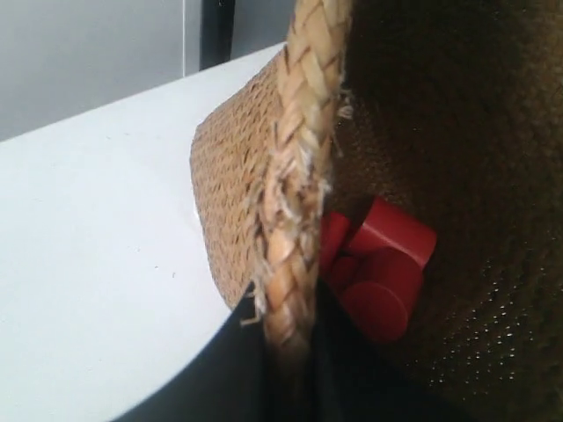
farther from viewpoint the point at x=67, y=189 vs the point at x=354, y=403	the point at x=67, y=189
farther from viewpoint the point at x=138, y=17 vs the point at x=125, y=215	the point at x=138, y=17
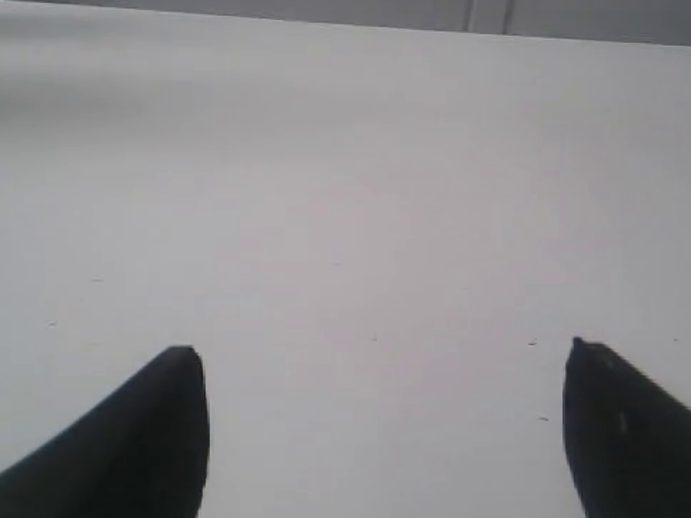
farther from viewpoint the point at x=614, y=116 vs the point at x=37, y=161	the point at x=614, y=116
farther from viewpoint the point at x=557, y=254 vs the point at x=316, y=340	the point at x=557, y=254
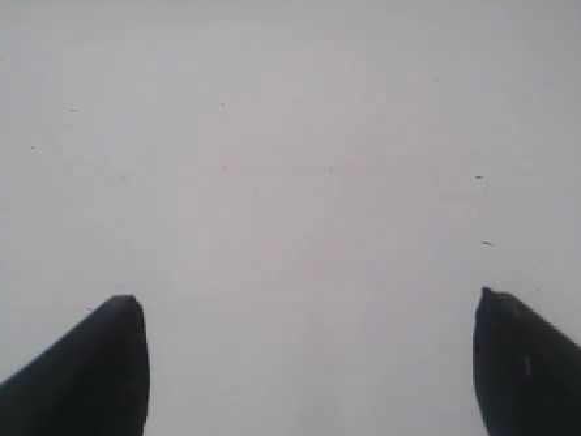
farther from viewpoint the point at x=495, y=210 vs the point at x=266, y=409	the point at x=495, y=210
farther from viewpoint the point at x=404, y=230 vs the point at x=397, y=82	the point at x=397, y=82
